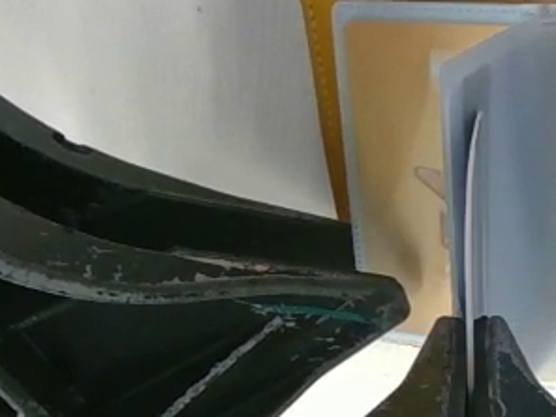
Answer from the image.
[INFO] the point at (487, 369) depth value: 10.9 centimetres.
[INFO] the point at (181, 275) depth value: 17.3 centimetres.
[INFO] the point at (425, 123) depth value: 19.7 centimetres.
